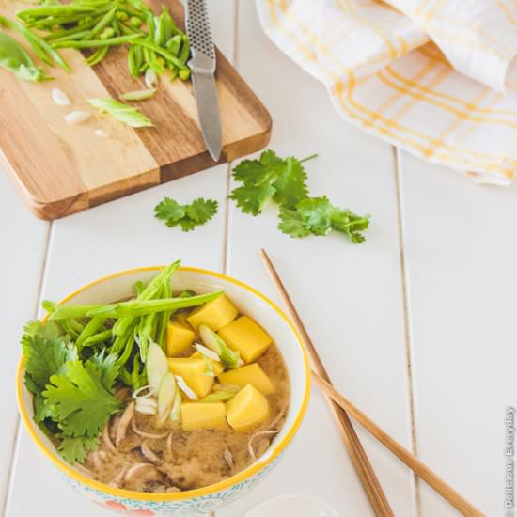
[INFO] the yellow rim of bowl near (191, 492) distance from lens: 25in.
[INFO] viewer distance to the sliced mushroom near (124, 424): 26in.
[INFO] viewer distance to the surface at (9, 195): 34in.
[INFO] the cilantro sprig near (69, 388)-the surface at (395, 113) closer to camera: The cilantro sprig near (69, 388).
[INFO] true distance the yellow rim of bowl near (191, 492) to the sliced mushroom near (124, 424): 2in.
[INFO] est. distance the yellow tofu cube near (248, 378) to the cilantro sprig near (69, 388): 4in.
[INFO] greater camera distance (the yellow tofu cube near (248, 378), the surface at (468, 228)): The surface at (468, 228).
[INFO] depth to the surface at (282, 145): 36in.
